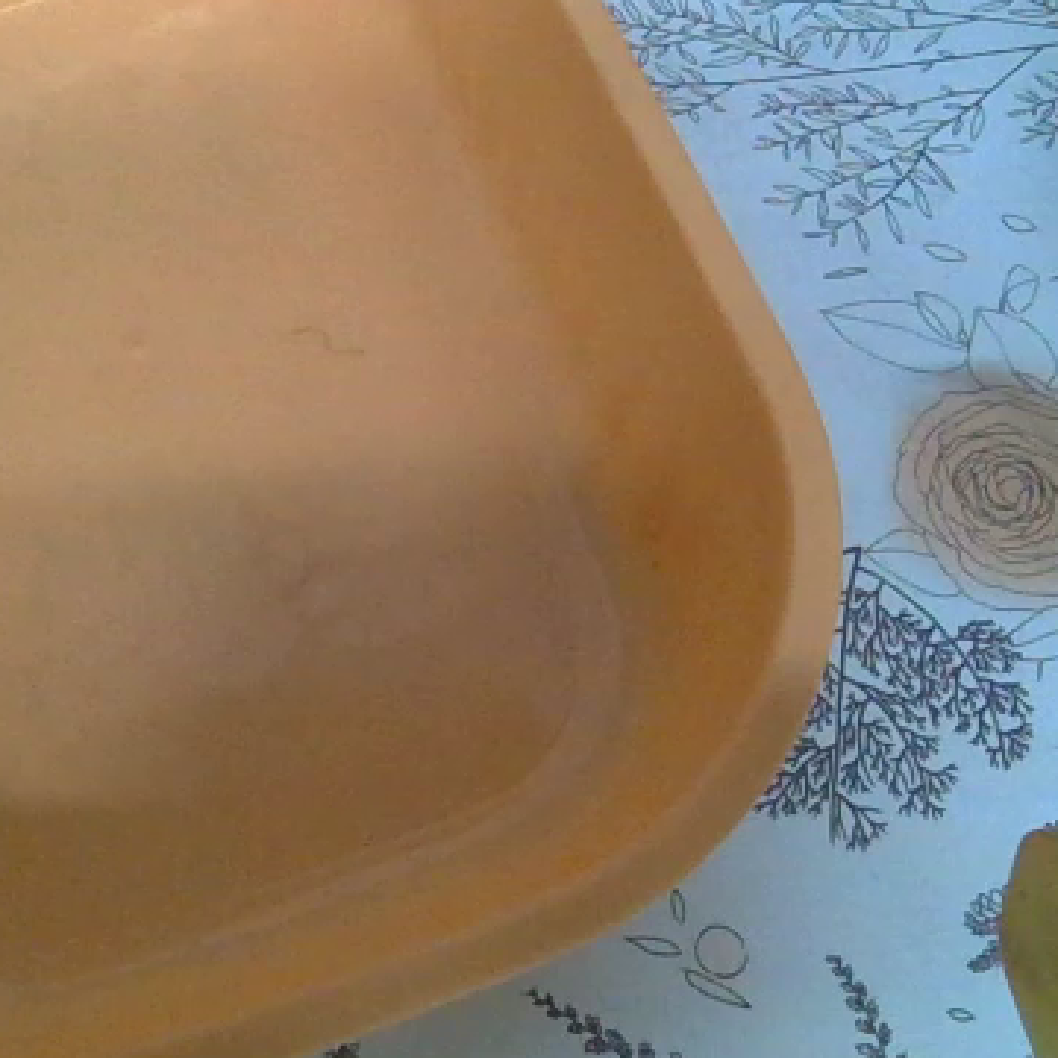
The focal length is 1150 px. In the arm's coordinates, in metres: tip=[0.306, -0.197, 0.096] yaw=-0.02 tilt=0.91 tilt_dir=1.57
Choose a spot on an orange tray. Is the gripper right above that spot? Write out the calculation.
Orange tray: at (154, 418)
Spot straight below the gripper: (470, 920)
Error right in the picture: about -0.056 m
Error up in the picture: about 0.089 m
Picture right, in the arm's axes = (cos(yaw), sin(yaw)) = (cos(-0.02), sin(-0.02)) = (1.000, -0.020)
Picture up, in the arm's axes = (-sin(yaw), cos(yaw)) = (0.020, 1.000)
Move = error right * picture right + error up * picture up = -0.056 * (1.000, -0.020) + 0.089 * (0.020, 1.000) = (-0.054, 0.090) m
Goal = tip + move = (0.306, -0.197) + (-0.054, 0.090) = (0.252, -0.107) m
Distance to move = sqrt((-0.054)^2 + 0.090^2) = 0.105 m
Lined up (within 0.02 m)? 0.105 >= 0.02, so no
